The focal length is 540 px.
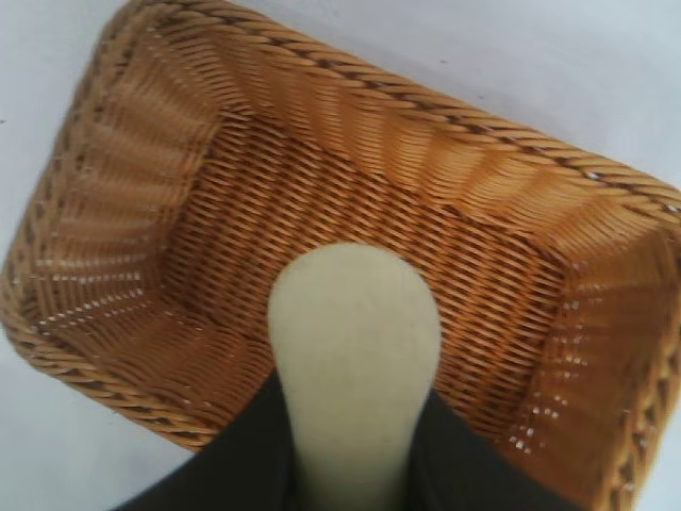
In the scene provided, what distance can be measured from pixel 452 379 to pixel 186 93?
0.21 meters

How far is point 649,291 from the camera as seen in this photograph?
23.5 cm

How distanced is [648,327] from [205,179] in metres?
0.24

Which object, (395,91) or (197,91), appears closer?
(395,91)

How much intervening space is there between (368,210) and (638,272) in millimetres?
139

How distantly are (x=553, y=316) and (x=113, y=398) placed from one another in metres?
0.23

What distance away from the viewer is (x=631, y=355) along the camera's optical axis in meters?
0.23

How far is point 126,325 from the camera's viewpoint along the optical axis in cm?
28.9

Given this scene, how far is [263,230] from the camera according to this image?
31.6cm

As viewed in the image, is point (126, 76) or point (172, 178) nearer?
point (126, 76)

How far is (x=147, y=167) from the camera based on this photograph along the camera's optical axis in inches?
11.57

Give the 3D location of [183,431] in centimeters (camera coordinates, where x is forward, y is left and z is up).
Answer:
(24.0, 7.0, -8.2)

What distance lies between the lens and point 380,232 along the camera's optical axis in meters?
0.31

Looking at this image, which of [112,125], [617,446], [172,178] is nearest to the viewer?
[617,446]

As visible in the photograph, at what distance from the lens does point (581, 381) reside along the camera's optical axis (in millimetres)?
259

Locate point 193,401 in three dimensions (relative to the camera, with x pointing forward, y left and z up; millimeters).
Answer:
(254, 70, -73)

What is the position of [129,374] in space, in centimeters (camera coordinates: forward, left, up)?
(25.5, 10.0, -6.1)

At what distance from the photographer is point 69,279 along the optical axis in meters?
0.27

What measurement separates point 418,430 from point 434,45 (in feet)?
0.91

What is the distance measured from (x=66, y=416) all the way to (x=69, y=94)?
0.20 m

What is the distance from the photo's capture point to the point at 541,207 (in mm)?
268

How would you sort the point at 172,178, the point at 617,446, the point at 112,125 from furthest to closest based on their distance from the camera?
1. the point at 172,178
2. the point at 112,125
3. the point at 617,446

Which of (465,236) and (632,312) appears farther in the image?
(465,236)
